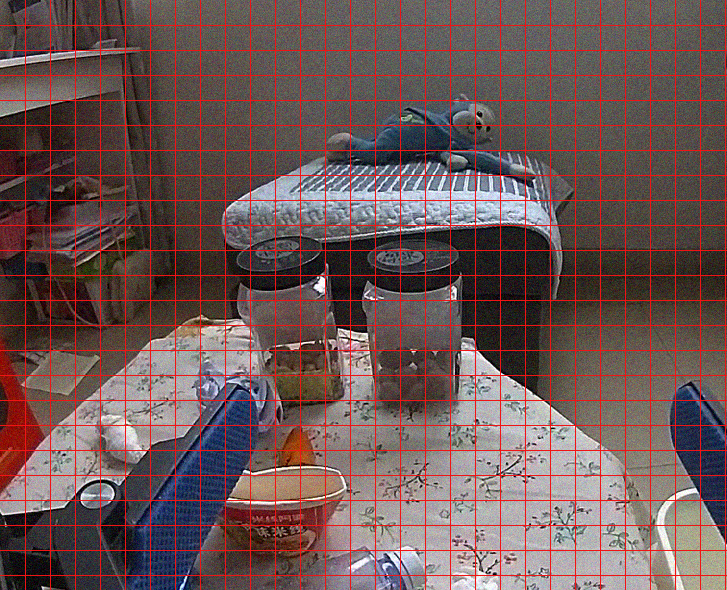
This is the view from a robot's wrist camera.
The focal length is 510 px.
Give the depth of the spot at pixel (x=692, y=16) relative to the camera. 981 mm
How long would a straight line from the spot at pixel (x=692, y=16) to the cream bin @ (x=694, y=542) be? 1282 mm
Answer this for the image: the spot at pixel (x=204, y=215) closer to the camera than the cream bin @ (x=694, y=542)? no
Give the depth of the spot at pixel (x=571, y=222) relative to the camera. 1306 mm
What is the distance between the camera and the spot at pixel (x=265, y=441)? 504 mm
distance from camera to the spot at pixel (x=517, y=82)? 1179 mm
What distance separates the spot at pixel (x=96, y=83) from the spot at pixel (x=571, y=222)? 1377 mm
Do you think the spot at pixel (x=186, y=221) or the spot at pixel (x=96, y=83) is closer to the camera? the spot at pixel (x=96, y=83)
